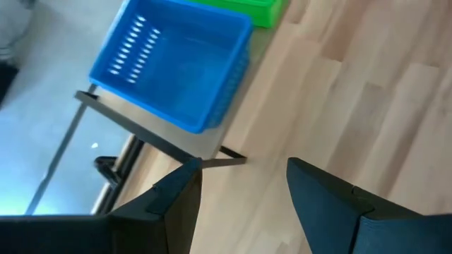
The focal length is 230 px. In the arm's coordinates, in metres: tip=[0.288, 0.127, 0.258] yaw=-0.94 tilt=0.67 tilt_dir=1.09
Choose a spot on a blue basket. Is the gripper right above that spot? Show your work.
Blue basket: at (173, 67)
Where the gripper would land: (292, 179)
Offset right in the image ≈ -0.118 m
Offset up in the image ≈ 0.131 m
Image right, in the arm's axes = (cos(yaw), sin(yaw)) = (cos(-0.94), sin(-0.94)) = (0.590, -0.808)
Image up, in the arm's axes = (-sin(yaw), cos(yaw)) = (0.808, 0.590)
Move = offset right × image right + offset up × image up = -0.118 × (0.590, -0.808) + 0.131 × (0.808, 0.590) = (0.036, 0.173) m
Goal = tip + move = (0.288, 0.127) + (0.036, 0.173) = (0.324, 0.300) m
Length of the move = √(0.036² + 0.173²) = 0.177 m
Lined up (within 0.02 m)? 0.177 ≥ 0.02, so no
